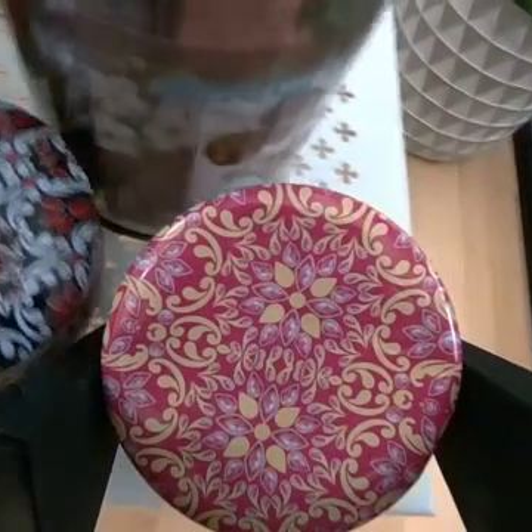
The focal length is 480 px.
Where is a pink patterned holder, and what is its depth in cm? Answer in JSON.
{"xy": [281, 349], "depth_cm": 8.1}
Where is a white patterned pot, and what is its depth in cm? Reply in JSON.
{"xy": [488, 64], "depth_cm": 27.4}
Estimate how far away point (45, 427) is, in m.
0.065
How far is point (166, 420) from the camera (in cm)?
8.1
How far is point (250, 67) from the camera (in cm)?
7.3
